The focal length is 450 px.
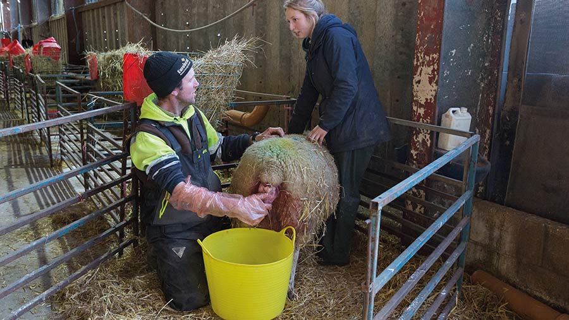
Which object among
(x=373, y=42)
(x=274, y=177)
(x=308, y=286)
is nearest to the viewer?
(x=274, y=177)

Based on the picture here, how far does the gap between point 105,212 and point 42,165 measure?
14.8 ft

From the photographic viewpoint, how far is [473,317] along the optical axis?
3170mm

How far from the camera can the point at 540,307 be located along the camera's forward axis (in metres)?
3.15

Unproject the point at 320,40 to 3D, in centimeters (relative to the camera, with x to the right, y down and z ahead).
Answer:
(25, -85, 321)

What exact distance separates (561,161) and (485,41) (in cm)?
107

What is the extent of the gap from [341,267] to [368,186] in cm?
90

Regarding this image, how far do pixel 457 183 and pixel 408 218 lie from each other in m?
0.71

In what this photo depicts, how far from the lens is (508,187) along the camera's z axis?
3.59m

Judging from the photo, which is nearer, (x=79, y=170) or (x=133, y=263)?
(x=79, y=170)

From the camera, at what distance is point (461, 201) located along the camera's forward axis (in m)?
2.96

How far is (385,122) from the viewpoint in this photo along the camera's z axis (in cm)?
349

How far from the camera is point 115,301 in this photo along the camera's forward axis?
2984 mm

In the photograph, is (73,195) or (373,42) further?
(73,195)

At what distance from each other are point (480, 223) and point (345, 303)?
4.29 feet

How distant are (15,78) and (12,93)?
2.37 m

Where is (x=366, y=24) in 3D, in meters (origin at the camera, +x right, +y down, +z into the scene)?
(0.79, -1.31, 4.39)

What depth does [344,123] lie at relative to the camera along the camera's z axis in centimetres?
333

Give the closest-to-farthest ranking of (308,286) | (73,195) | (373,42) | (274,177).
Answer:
(274,177)
(308,286)
(373,42)
(73,195)

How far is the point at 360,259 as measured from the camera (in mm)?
3744

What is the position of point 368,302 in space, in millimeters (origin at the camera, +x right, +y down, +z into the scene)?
(371, 630, 2006)

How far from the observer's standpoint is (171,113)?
293 centimetres
